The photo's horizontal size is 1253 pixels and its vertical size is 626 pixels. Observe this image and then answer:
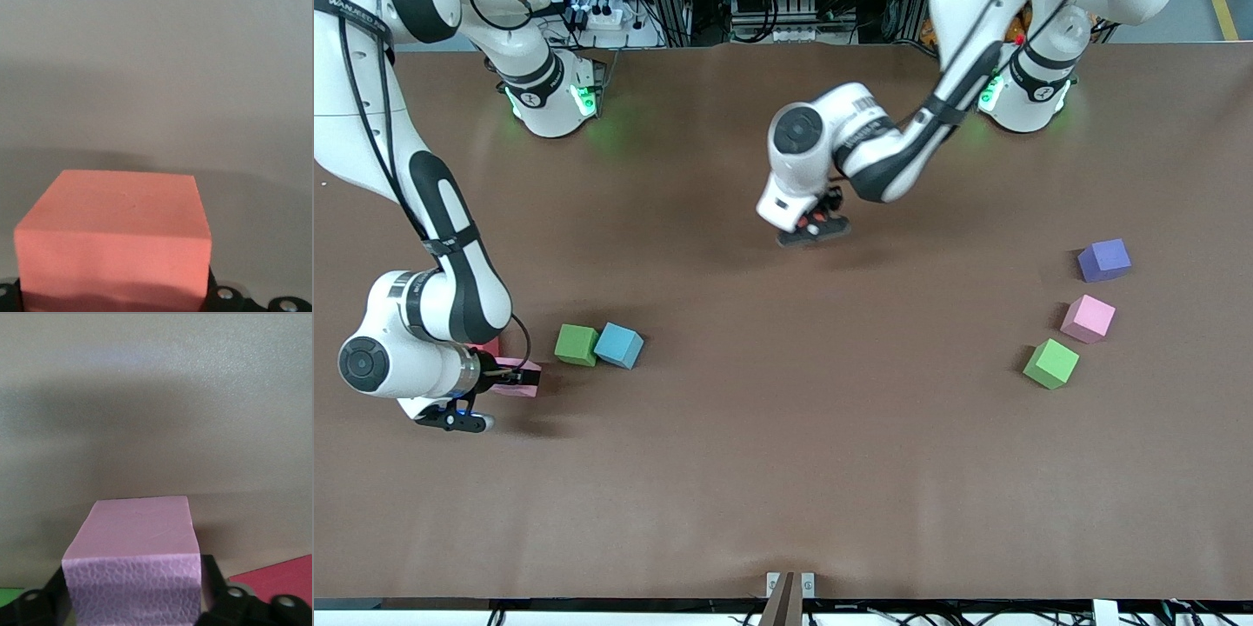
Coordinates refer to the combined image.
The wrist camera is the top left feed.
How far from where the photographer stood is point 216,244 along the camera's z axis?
0.228 metres

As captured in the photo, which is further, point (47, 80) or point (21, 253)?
point (47, 80)

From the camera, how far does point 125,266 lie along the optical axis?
10.8 cm

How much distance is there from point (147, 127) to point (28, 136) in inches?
2.98

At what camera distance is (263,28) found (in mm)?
181

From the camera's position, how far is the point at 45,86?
196 millimetres

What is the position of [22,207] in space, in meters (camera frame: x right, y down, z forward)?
(-0.091, 0.035, 0.224)

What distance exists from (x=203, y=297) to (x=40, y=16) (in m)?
0.165

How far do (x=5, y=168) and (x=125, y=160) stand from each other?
8.0 cm

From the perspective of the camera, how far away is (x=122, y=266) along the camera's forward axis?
10.8cm

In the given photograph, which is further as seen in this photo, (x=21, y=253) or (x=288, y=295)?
(x=288, y=295)

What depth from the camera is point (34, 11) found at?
18.2 centimetres

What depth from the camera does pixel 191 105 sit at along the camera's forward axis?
7.75 inches

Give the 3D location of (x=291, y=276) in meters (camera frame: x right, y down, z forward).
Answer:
(0.094, 0.083, 0.235)

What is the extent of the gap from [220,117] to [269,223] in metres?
0.079

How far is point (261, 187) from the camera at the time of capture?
21.3 cm

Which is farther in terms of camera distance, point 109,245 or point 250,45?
point 250,45
